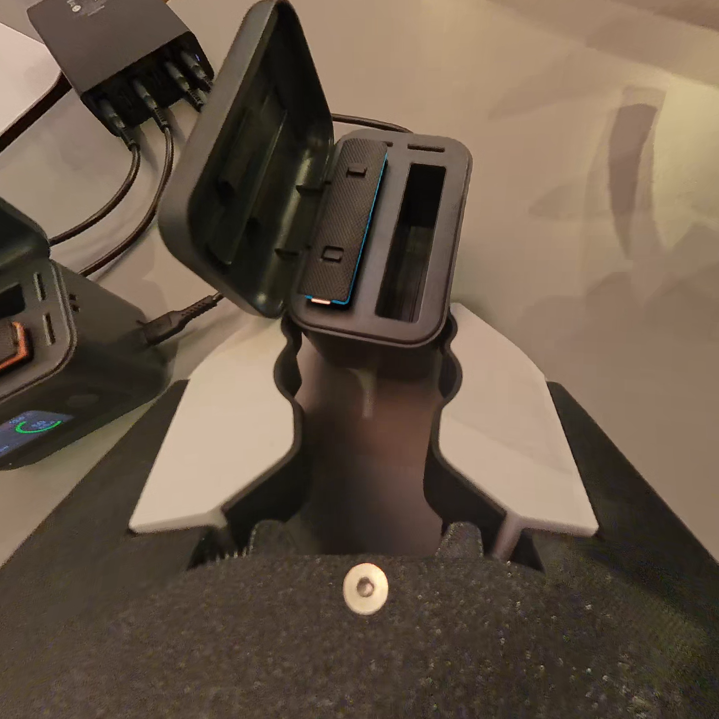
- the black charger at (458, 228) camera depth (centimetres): 11
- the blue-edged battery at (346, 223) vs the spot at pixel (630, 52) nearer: blue-edged battery at (346, 223)
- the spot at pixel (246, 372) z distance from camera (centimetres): 9
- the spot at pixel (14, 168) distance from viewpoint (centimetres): 22
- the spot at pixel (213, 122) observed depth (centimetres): 8
